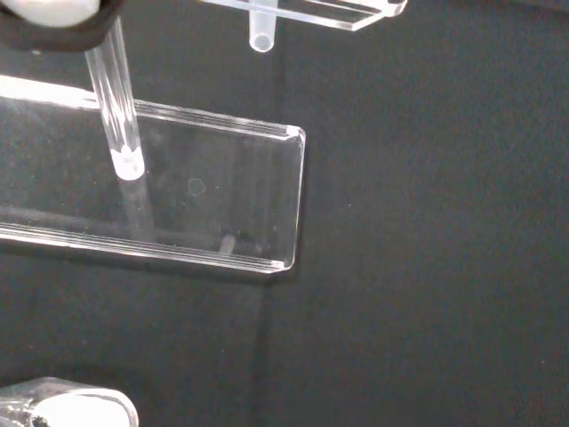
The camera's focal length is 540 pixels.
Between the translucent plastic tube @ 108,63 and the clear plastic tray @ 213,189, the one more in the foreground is the translucent plastic tube.
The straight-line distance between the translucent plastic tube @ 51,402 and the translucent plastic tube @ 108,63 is 5.9 in.
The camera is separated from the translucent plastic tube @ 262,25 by 8.5 in.
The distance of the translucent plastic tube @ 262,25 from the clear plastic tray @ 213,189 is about 5.0 in.
